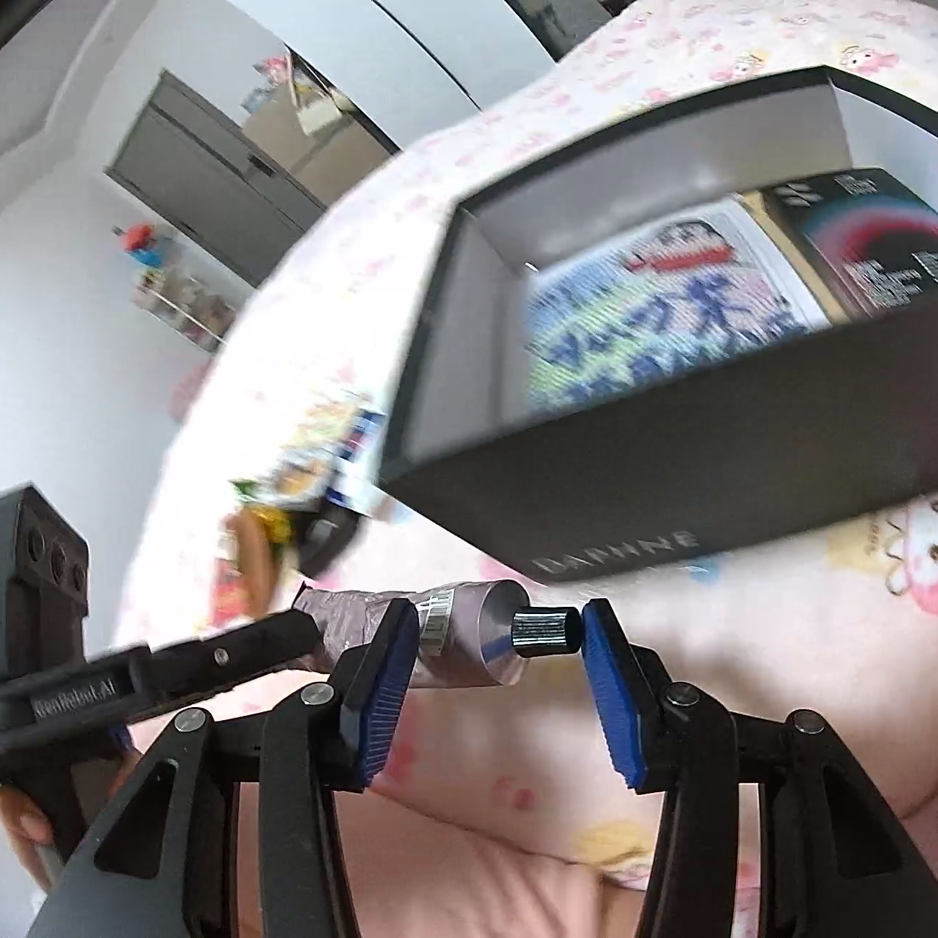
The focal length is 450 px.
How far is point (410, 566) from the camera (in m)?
0.211
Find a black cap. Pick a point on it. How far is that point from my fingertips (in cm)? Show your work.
Where the fingertips would meet: pixel (500, 616), depth ~ 12.9 cm
Black cap: pixel (544, 633), depth ~ 11.0 cm
Forward = object depth - fingertip depth = 11.0 - 12.9 = -1.9 cm
Right of the fingertips ~ 1.1 cm
Down from the fingertips ~ -0.1 cm
Distance = sqrt(forward**2 + right**2 + down**2) = sqrt((-1.9)**2 + 1.1**2 + (-0.1)**2) = 2.2 cm
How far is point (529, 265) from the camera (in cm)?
25.4
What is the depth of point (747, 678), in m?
0.112
